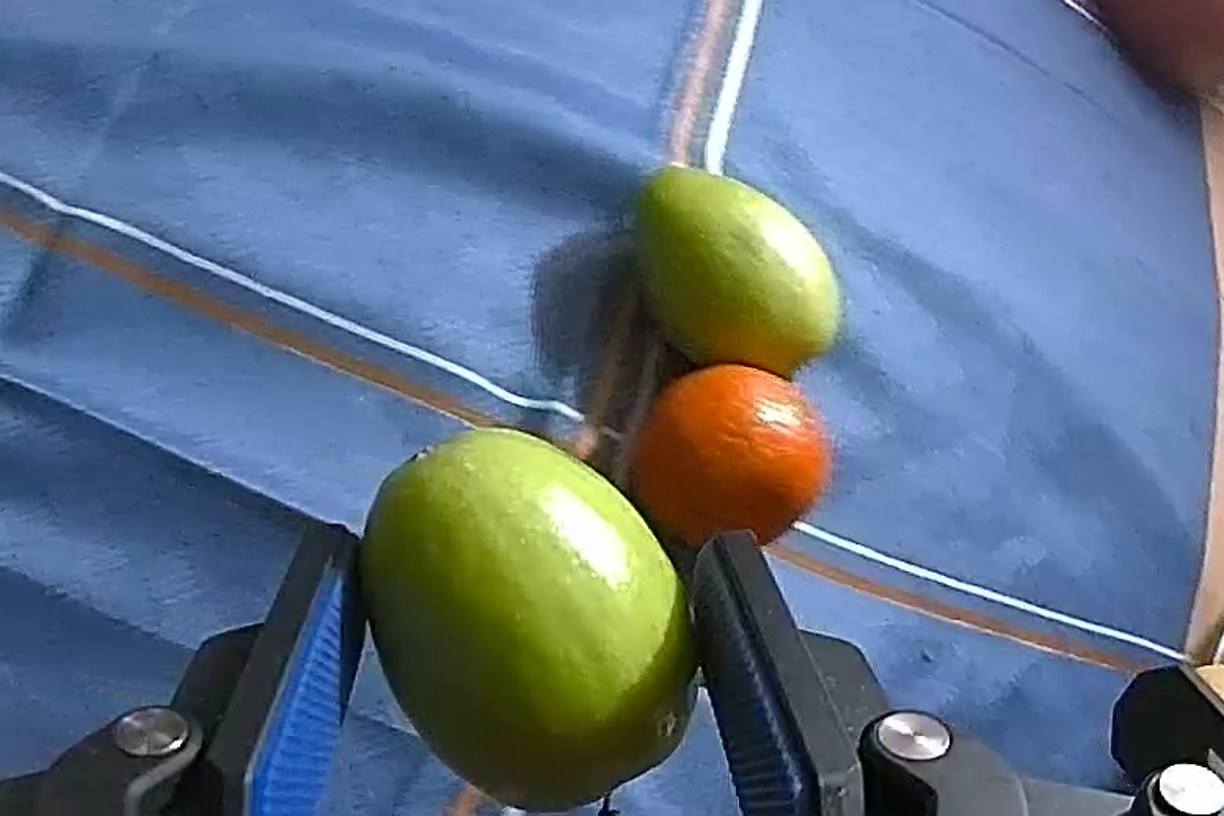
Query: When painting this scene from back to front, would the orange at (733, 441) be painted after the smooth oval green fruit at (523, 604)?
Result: No
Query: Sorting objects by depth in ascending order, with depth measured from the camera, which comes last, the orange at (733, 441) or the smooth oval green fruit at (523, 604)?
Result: The orange
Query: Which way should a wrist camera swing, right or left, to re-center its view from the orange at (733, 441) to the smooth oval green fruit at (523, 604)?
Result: Left
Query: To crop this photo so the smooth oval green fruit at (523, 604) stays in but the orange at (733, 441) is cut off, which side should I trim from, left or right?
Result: Right
